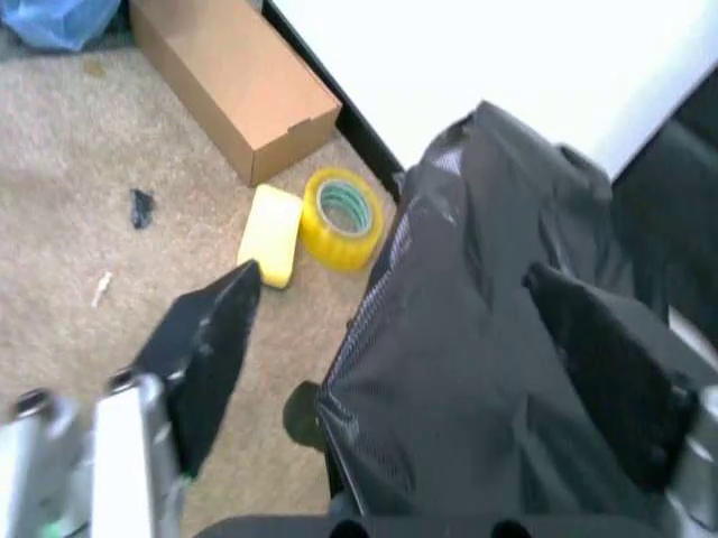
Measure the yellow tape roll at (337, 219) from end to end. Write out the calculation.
Physical span: about 12.1 cm
Edges: (301, 215), (382, 224)
Apparent span = sqrt((382 - 301)^2 + (224 - 215)^2) = 81 px
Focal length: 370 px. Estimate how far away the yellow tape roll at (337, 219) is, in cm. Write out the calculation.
Depth = focal length * physical span / apparent span = 370 * 12.1 / 81 = 55.3 cm
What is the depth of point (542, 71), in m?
0.431
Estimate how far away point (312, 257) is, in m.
0.531
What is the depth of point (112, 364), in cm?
36.9
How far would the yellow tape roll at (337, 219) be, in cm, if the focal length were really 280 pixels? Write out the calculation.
Depth = focal length * physical span / apparent span = 280 * 12.1 / 81 = 41.8 cm
